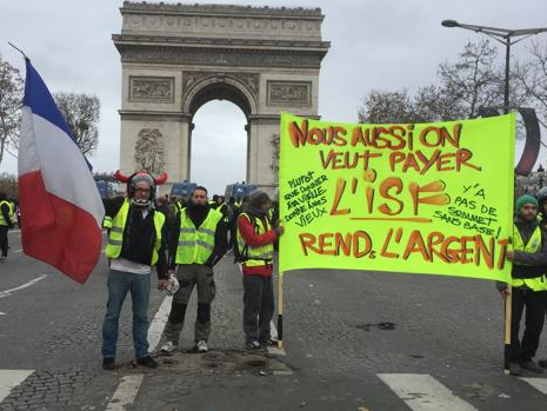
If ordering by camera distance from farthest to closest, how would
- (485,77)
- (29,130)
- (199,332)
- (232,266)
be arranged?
(485,77), (232,266), (199,332), (29,130)

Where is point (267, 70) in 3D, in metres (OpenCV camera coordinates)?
(-0.45, -10.15, 47.45)

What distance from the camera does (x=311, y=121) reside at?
21.3ft

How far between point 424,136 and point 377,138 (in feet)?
1.51

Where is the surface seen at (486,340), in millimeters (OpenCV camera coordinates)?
(2397, 1526, 7264)

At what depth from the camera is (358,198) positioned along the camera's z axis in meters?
6.45

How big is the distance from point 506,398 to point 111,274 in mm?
3492

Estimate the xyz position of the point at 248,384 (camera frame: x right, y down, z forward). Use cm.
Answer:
(-20, 147, 520)

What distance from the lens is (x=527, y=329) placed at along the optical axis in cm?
625

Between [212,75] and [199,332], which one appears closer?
[199,332]

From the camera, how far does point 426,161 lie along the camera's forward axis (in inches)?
251

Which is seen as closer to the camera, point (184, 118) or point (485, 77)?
point (485, 77)

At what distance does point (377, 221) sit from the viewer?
6.40m

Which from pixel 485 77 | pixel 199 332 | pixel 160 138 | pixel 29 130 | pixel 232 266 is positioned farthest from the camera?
pixel 160 138

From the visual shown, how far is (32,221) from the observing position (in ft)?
16.8

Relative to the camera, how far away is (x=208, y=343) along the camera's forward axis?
6.69m

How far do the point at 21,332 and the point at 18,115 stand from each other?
5014cm

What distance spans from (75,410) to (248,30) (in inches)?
1799

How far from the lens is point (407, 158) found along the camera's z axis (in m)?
6.43

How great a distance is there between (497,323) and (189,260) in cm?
440

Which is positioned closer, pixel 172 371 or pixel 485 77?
pixel 172 371

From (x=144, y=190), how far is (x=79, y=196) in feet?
1.89

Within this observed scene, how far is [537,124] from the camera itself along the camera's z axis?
73.5 feet
